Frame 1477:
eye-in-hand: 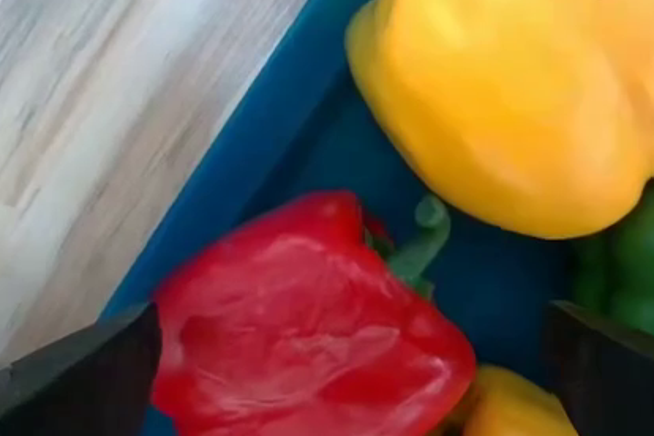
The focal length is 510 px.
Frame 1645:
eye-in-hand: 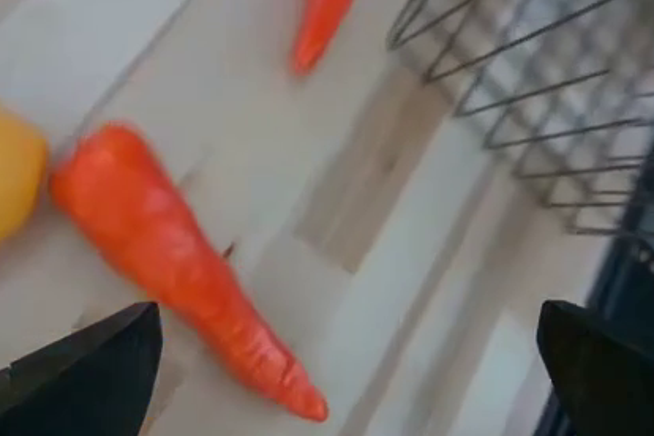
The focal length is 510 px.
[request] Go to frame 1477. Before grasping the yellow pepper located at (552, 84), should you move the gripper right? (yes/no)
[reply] Yes
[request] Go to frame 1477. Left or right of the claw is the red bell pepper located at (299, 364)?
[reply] Confirmed: left.
